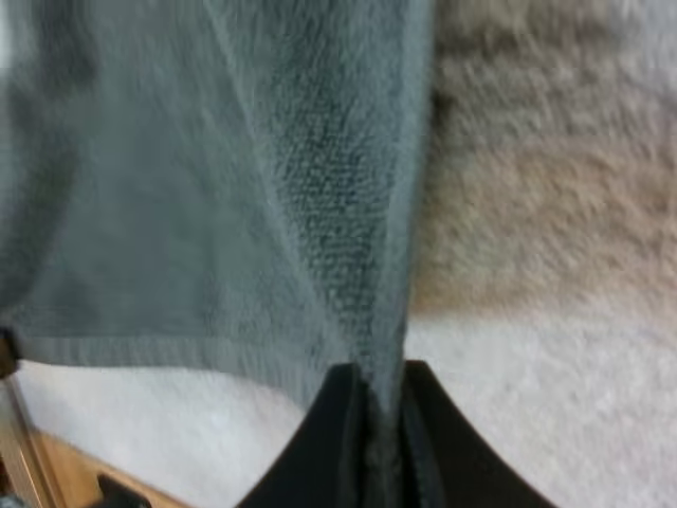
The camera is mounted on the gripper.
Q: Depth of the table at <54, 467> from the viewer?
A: roughly 58.7 cm
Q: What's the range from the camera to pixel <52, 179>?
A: roughly 26.8 cm
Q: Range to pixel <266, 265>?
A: roughly 18.8 cm
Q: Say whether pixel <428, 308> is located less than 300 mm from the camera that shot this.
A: yes
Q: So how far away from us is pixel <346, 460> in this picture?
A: roughly 6.1 cm
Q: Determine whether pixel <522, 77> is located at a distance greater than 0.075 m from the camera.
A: yes
